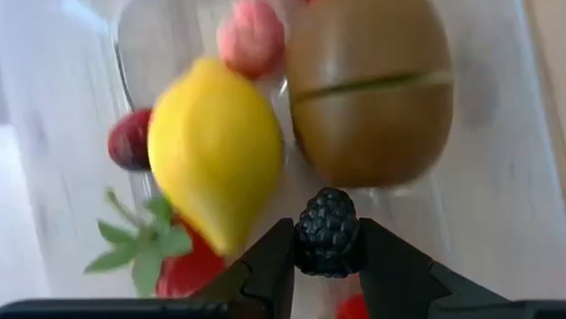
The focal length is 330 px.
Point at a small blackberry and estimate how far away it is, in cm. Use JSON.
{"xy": [327, 233], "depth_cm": 9.3}
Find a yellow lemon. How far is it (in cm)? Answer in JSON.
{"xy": [214, 150], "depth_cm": 9.5}
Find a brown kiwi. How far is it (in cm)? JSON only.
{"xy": [370, 91], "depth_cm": 8.8}
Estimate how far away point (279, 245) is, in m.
0.084
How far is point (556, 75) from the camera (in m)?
0.132
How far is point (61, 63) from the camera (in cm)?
13.3
